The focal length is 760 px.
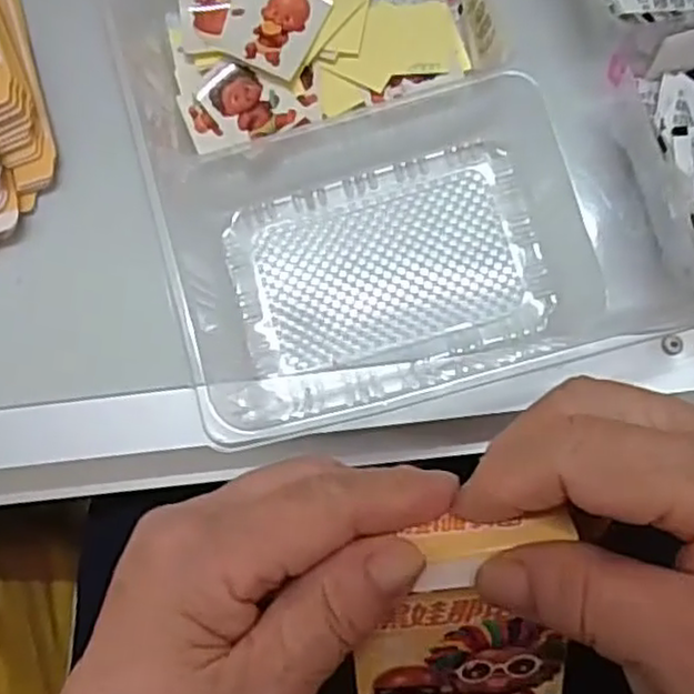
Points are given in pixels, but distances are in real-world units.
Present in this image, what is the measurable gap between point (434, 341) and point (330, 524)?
0.114 metres

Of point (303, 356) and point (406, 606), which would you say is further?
point (303, 356)

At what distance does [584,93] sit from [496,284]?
0.276 feet

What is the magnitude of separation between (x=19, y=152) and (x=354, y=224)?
13.6cm

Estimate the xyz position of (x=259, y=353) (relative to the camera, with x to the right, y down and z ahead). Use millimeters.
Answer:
(-34, 3, 295)

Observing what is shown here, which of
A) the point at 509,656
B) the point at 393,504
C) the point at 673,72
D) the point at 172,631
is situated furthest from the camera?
the point at 673,72

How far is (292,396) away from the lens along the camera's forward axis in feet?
0.963

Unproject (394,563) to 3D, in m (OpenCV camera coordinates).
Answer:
(0.012, 0.056, 0.201)

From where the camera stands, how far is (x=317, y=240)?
303mm

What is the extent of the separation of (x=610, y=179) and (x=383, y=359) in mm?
112

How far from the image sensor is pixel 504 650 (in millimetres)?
234

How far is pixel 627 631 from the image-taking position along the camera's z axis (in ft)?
0.592

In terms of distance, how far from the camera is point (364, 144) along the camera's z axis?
0.303 meters

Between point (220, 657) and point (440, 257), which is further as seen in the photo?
point (440, 257)

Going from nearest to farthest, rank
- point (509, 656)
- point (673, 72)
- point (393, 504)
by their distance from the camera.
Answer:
point (393, 504), point (509, 656), point (673, 72)

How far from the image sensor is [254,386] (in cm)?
29.3

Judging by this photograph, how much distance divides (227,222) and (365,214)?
0.055 m

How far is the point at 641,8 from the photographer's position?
0.277 metres

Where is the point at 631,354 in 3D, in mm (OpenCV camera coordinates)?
(109, 3, 297)

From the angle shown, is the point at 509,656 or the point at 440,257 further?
the point at 440,257

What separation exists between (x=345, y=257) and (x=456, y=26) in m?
0.102

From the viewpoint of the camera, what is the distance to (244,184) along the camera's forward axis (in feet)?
1.005

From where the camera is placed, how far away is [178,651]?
0.179 m
